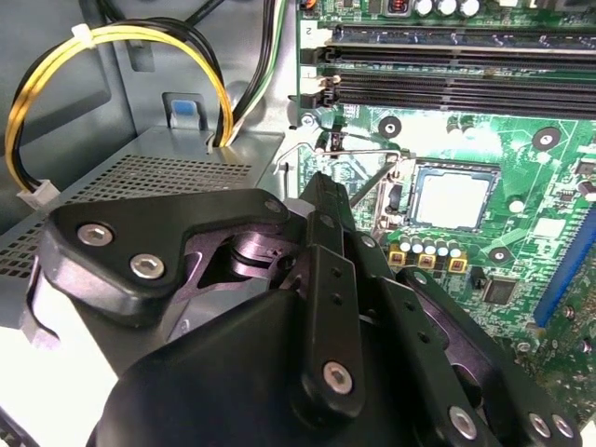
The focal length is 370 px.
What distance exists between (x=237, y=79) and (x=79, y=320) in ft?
0.546

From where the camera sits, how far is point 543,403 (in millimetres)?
86

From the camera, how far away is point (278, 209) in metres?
0.116

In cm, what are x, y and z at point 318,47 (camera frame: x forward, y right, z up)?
(16.0, 0.9, 7.6)

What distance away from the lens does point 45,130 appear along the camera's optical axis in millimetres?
169

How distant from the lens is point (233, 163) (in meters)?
0.188

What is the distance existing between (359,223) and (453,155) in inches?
2.67

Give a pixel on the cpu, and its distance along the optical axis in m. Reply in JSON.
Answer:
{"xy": [449, 197], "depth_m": 0.200}

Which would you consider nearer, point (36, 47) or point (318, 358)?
point (318, 358)

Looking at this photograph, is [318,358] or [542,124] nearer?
[318,358]

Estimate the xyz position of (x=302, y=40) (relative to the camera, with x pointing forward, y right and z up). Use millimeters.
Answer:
(172, 2, 85)

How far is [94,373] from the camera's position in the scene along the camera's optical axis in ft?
0.208

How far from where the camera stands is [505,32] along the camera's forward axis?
0.489ft

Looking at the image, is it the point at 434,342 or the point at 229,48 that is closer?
the point at 434,342

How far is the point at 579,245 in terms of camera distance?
0.657ft

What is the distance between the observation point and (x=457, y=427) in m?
0.063

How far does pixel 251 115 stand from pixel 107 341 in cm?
16.9

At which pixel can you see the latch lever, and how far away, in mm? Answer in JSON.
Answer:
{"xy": [358, 150], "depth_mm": 201}

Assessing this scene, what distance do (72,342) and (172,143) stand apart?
15.8 cm
